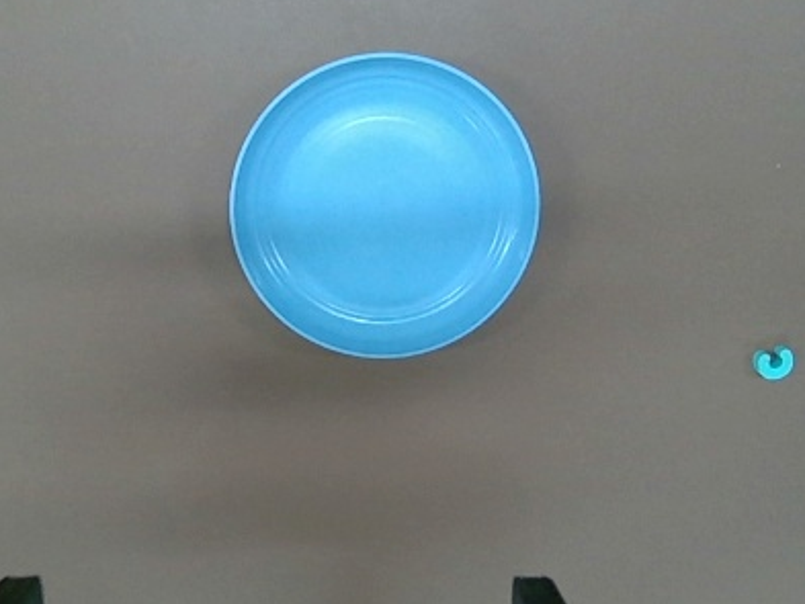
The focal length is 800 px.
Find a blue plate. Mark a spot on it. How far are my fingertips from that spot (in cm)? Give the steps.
Where the fingertips would meet: at (280, 593), depth: about 16.4 cm
Blue plate: at (386, 203), depth: about 52.2 cm
Ahead = object depth - fingertip depth = 52.2 - 16.4 = 35.8 cm
Right of the fingertips: about 4.7 cm
Down from the fingertips: about -12.1 cm
Distance = sqrt(ahead^2 + right^2 + down^2) = sqrt(35.8^2 + 4.7^2 + (-12.1)^2) = 38.1 cm
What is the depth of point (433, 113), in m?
0.504
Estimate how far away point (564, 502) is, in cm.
58.8
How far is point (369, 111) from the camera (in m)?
0.505
